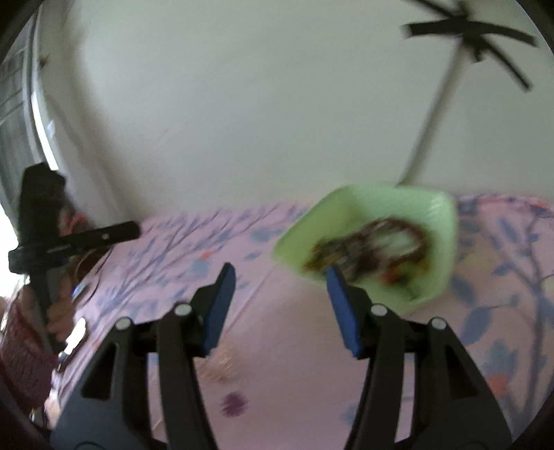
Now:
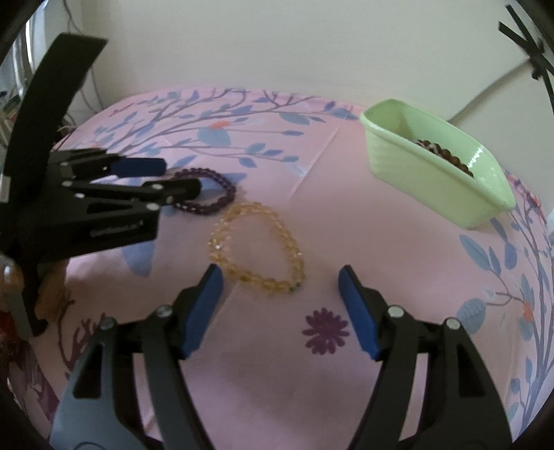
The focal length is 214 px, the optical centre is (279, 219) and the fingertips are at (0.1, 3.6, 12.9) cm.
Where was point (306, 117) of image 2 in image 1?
[269, 232]
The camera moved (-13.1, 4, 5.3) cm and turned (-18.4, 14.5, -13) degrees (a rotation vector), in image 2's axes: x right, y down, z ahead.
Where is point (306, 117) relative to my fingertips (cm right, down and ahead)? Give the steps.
In image 1: (269, 232)
Lens distortion: small
Without the rotation = (269, 232) rotated by (18.4, -14.5, 13) degrees = (217, 152)
Disparity in x = 217 - 306 = -89 px
Pixels from centre = 217 - 279 = -62 px
Depth = (focal length × move right - pixels from centre × move ahead) / disparity = (214 × (-13.1) - (-62) × 5.3) / (-89) = (-2803.4 - (-328.6)) / (-89) = -2474.8 / (-89) = 27.8 cm
Right of the camera ≈ 3.9 cm
Down from the camera ≈ -14.6 cm
Offset = (right, down, depth) - fingertips = (3.9, -14.6, 27.8) - (0.1, 3.6, 12.9) = (3.8, -18.2, 14.9) cm
Between the fingers? no
